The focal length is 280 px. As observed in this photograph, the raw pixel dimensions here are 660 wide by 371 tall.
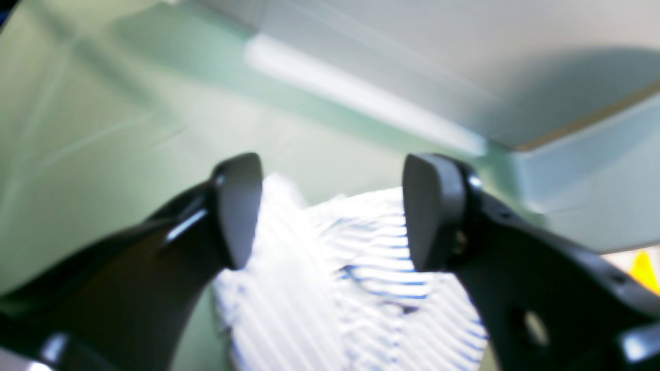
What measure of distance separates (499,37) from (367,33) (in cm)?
21.3

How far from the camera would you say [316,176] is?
43.1cm

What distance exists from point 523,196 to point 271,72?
61.5 centimetres

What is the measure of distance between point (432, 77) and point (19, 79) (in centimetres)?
59.0

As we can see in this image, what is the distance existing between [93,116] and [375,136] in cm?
40.5

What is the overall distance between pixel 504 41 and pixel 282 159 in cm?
40.6

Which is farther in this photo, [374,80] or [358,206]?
[374,80]

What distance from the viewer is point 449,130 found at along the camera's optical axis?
615 mm

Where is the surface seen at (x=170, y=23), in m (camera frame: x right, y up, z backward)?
(-0.247, 0.248, -0.416)

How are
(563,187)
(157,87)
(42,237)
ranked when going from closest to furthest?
(42,237) → (157,87) → (563,187)

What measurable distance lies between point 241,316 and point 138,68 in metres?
0.350

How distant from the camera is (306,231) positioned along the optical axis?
393 millimetres

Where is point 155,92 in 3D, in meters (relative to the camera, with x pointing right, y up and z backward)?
(-0.240, 0.128, -0.371)

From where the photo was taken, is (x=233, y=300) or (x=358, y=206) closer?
(x=233, y=300)

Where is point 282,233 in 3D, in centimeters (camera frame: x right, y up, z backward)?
(-7.1, -6.0, -37.8)

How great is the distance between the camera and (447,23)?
0.431m

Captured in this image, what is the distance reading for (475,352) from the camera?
0.441 m

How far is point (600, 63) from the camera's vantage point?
0.474 meters

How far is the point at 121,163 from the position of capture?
32.6 centimetres

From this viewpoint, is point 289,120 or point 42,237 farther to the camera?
point 289,120

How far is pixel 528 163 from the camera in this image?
2.351ft

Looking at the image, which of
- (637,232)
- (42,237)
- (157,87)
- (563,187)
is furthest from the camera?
(563,187)

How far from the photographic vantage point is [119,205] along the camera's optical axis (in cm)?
31.0
